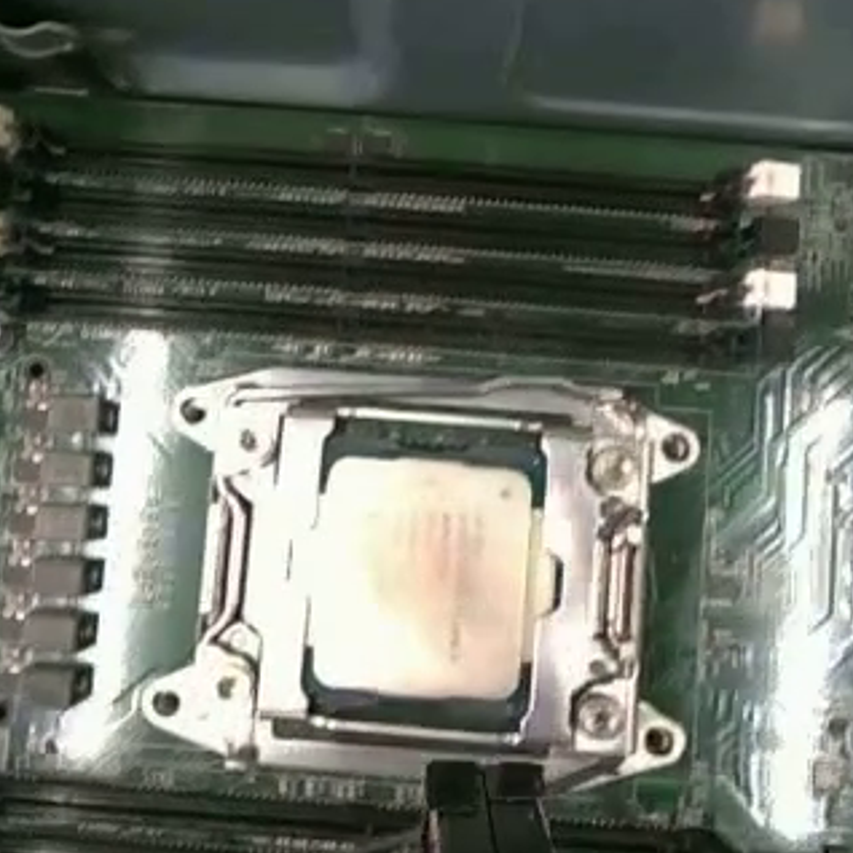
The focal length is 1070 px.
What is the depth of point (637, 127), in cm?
21.2
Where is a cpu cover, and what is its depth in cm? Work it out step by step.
Position in the image: (612, 551)
Edge pixels: (396, 775), (421, 376)
Apparent size = √((421 - 396)² + (775 - 376)²) = 400 px
Physical size ≈ 7.5 cm
Distance = focal length · physical size / apparent size = 1070 · 7.5 / 400 = 20.1 cm
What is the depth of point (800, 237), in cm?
21.2
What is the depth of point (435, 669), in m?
0.196
